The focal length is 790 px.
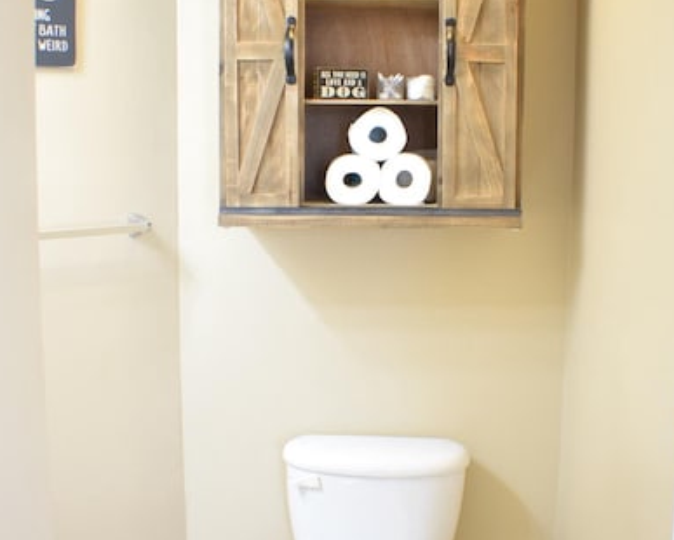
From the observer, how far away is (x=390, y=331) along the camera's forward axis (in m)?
2.25

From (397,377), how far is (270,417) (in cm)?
39

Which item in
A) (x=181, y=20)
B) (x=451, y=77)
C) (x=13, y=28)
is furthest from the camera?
(x=181, y=20)

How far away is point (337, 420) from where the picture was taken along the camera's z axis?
2282 mm

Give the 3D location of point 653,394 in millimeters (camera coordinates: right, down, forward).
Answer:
(576, 227, 1383)

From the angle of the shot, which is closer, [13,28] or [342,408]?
[13,28]

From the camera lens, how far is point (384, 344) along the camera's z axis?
225 centimetres

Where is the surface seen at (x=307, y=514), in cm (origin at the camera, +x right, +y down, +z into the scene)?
(-8, 66, 213)

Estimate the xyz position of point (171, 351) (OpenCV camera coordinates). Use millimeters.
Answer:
(-472, 233, 2313)

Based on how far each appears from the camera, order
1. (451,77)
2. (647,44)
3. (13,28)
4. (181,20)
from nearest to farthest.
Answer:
(13,28) < (647,44) < (451,77) < (181,20)

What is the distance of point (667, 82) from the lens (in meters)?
1.35

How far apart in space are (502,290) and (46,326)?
1232 mm

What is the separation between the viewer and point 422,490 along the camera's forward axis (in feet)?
6.77

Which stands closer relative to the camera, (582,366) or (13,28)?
(13,28)

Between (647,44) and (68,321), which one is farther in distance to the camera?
(68,321)

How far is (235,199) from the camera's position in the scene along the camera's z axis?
1951 mm

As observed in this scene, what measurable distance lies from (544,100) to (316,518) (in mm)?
1298

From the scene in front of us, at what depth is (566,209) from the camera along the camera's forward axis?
84.9 inches

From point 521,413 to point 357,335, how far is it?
0.52 meters

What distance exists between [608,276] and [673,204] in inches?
17.4

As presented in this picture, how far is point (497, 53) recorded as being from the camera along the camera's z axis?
1870 mm

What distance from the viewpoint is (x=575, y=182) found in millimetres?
2111

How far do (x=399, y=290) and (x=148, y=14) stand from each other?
1.02 meters
